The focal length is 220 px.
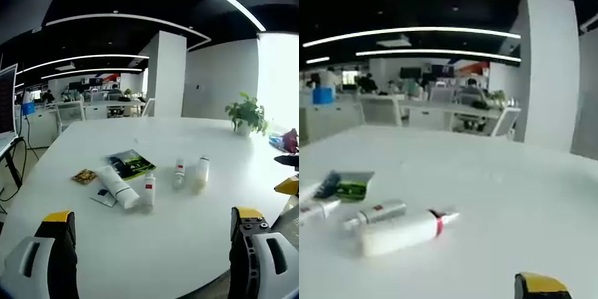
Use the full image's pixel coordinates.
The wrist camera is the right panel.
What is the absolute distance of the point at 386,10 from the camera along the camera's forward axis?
12.094 ft

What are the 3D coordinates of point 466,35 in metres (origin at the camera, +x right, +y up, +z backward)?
(0.664, 3.079, -5.382)

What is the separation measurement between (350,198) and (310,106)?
2.870m

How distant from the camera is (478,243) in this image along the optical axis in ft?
1.083

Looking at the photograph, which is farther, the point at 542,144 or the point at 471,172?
the point at 542,144

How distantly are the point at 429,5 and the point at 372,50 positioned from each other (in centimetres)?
236.9

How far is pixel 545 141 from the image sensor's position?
107.61 inches

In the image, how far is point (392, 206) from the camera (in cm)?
35.7

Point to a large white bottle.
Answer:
[401,233]

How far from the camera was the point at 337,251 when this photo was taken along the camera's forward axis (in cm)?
25.8

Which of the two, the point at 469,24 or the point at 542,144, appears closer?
the point at 542,144

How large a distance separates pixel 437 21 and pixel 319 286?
203.13 inches

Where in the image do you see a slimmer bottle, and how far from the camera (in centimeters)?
(375, 212), 33.1 centimeters

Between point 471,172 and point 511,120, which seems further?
point 511,120

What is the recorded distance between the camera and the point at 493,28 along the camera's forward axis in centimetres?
450.7

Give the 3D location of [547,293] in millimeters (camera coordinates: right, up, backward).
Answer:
(52, -62, -79)

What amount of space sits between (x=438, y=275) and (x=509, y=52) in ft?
20.442

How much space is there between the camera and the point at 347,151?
71.1 centimetres

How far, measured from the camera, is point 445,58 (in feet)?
18.172
